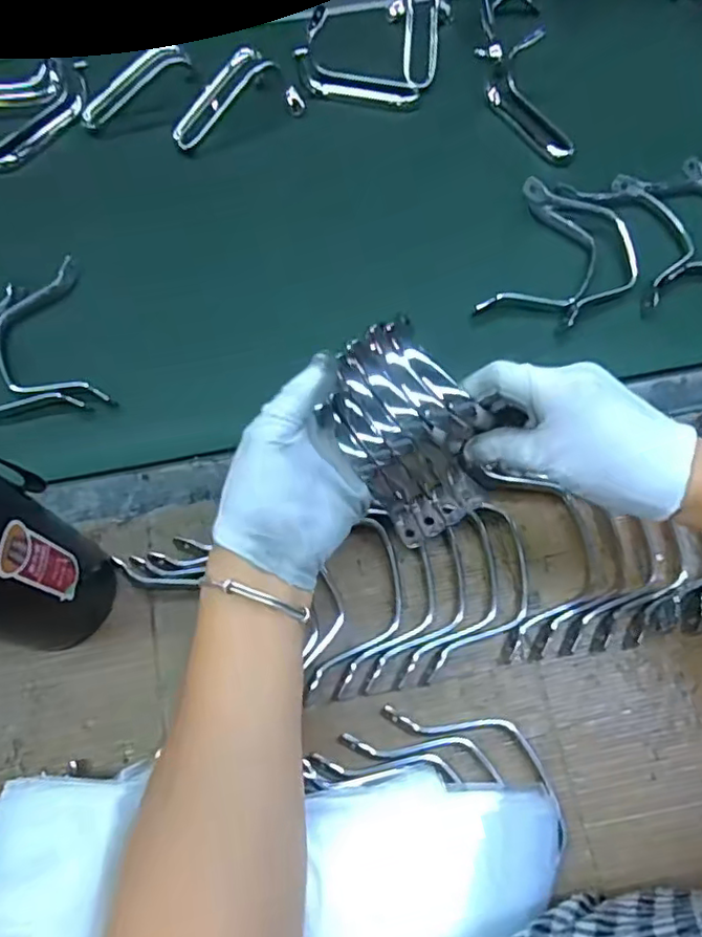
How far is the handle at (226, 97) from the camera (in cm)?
60.4
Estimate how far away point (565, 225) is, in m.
0.519
